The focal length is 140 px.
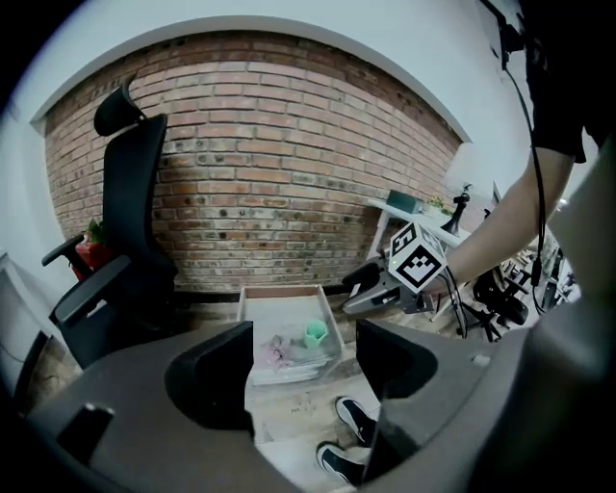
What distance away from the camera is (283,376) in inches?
18.58

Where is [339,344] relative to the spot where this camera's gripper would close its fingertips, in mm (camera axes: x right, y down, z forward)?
(91, 257, 305)

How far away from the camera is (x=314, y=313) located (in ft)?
1.829

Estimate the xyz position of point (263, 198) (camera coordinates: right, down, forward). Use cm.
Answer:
(-20.8, -22.7, 63.9)

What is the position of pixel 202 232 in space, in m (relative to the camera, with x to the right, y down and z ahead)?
(-0.523, -0.076, 0.631)

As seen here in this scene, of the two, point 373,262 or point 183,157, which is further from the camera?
point 183,157

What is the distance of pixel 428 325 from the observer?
3.055 feet

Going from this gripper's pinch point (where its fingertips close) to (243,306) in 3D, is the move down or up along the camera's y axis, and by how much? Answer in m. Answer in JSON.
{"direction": "down", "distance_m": 0.163}

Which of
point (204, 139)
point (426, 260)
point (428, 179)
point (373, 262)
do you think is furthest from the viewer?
point (428, 179)

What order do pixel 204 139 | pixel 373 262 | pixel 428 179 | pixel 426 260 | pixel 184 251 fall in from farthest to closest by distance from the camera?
pixel 428 179, pixel 184 251, pixel 204 139, pixel 373 262, pixel 426 260

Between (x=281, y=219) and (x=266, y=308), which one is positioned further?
(x=281, y=219)

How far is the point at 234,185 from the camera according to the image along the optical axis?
0.573m

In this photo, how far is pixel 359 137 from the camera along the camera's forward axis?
59.8 centimetres

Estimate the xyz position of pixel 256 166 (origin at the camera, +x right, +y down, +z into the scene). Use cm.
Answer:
(-22.2, -35.2, 56.1)

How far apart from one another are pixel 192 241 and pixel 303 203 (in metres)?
0.606

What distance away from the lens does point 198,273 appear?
2.409ft

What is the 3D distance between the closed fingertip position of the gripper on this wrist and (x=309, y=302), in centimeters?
52.5

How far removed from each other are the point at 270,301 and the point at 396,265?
515 mm

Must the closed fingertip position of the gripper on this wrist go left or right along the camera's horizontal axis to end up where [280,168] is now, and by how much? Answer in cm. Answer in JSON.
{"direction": "left", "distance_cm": 13.0}

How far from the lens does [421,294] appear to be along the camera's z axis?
0.765 feet

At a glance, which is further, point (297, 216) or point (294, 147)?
point (297, 216)

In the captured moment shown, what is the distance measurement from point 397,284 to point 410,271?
0.103 ft

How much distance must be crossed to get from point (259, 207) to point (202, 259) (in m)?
0.435

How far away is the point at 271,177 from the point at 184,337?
26.27 inches

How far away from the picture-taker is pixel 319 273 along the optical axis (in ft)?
3.227

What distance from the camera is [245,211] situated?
2.119ft

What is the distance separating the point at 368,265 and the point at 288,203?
0.506m
